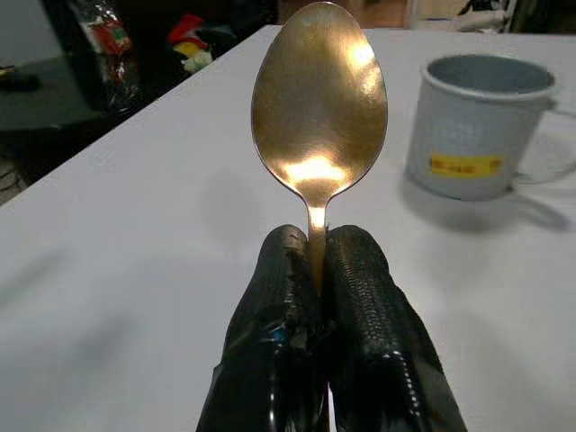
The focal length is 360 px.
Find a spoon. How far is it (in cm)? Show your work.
Pixel: (319, 98)
Opposite edges: (252, 118), (369, 168)
Size in the image = √((369 − 252)² + (168 − 118)²) = 127 px
Physical size ≈ 4.2 cm
Distance = focal length × physical size ÷ size in the image = 360 × 4.2 ÷ 127 = 11.9 cm
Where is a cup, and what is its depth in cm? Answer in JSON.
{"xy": [482, 103], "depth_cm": 20.4}
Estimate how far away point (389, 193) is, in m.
0.26
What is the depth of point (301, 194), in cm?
11.7
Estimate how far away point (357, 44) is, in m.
0.12
